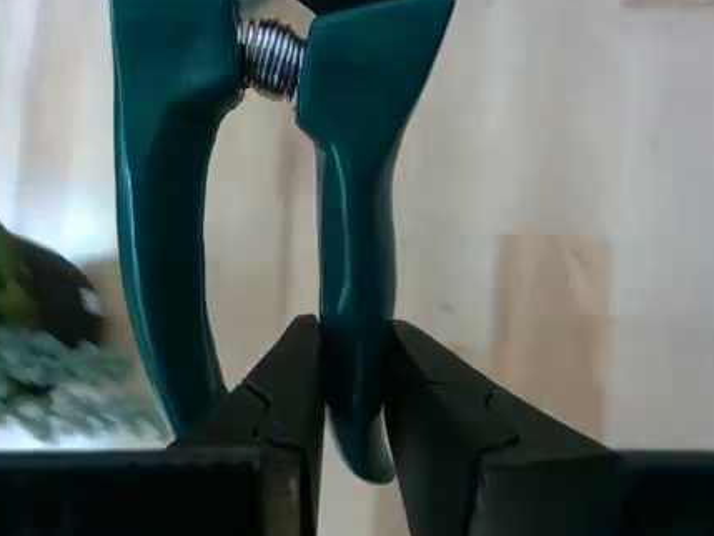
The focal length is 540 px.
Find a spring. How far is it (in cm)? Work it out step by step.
Location: (272, 44)
Opposite edges: (272, 20), (272, 99)
Span in pixels = 99 - 20 = 79 px
Actual span ≈ 1.2 cm
Depth = focal length × actual span / span in pixels = 540 × 1.2 / 79 = 8.2 cm
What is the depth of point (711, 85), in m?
0.216
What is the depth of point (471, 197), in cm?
25.1
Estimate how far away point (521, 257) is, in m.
0.238
